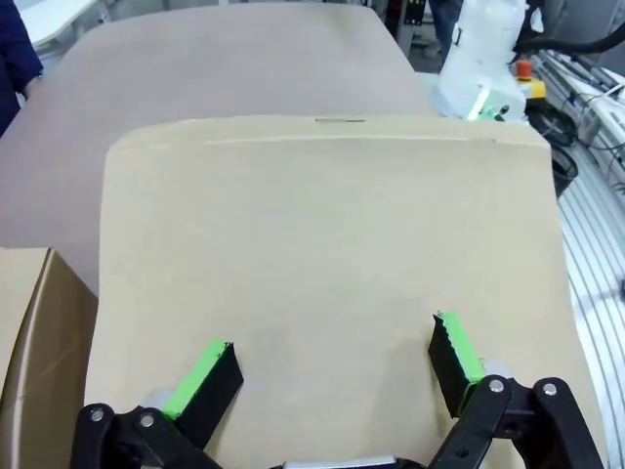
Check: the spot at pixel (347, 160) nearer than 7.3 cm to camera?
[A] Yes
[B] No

B

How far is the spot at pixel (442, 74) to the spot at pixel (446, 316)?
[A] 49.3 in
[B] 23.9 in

B

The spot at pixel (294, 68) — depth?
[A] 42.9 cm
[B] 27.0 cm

A

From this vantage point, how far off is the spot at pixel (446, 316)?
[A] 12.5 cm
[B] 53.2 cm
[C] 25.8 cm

A

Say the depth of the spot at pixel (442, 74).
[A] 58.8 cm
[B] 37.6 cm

A

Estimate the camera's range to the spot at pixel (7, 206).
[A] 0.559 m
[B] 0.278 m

B

